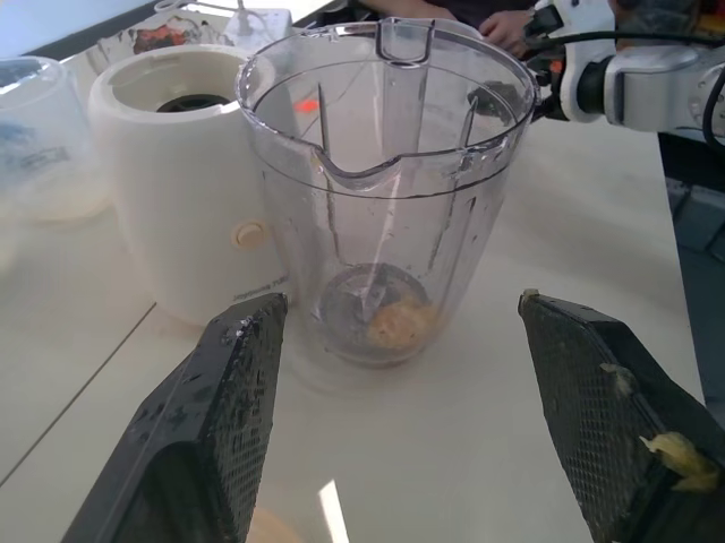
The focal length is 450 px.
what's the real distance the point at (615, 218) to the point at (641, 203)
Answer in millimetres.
45 mm
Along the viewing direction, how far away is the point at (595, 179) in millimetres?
456 mm
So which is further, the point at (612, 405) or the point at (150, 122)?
the point at (150, 122)
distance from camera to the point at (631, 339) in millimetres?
70 mm
